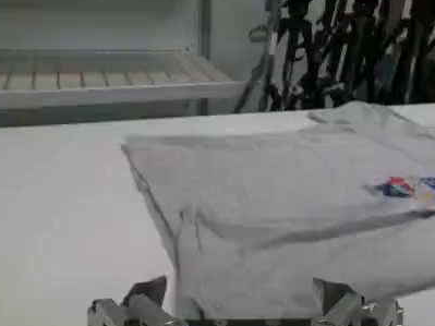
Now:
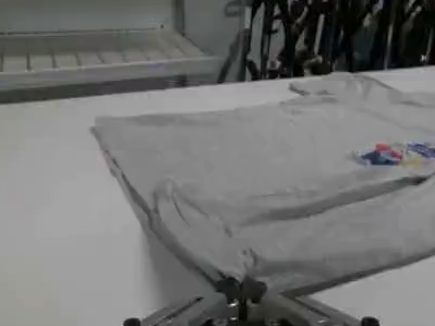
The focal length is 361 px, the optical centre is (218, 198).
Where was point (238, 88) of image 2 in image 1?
[262, 117]
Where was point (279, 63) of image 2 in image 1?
[301, 89]
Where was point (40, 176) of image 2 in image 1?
[69, 200]
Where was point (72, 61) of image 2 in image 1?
[100, 81]
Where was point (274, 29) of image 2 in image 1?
[297, 57]
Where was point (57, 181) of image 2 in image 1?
[85, 206]
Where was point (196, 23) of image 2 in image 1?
[221, 47]
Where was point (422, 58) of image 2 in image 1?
out of view
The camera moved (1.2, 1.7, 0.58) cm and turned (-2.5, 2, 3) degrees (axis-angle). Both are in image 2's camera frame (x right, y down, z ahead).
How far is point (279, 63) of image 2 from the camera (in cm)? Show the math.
Same point in image 1: (301, 89)
Lens distortion: small
Corrected for the turn = (301, 89) rotated by (2.5, -2, -3) degrees = (283, 69)
Disparity in y = 69 - 63 = 6 px, too small to triangulate
Depth by eye ≈ 116.4 cm
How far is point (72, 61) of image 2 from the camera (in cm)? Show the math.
Same point in image 1: (100, 81)
Lens distortion: small
Corrected for the turn = (100, 81) rotated by (2.5, -2, -3) degrees = (77, 69)
Disparity in y = 69 - 61 = 8 px, too small to triangulate
Depth by eye ≈ 91.2 cm
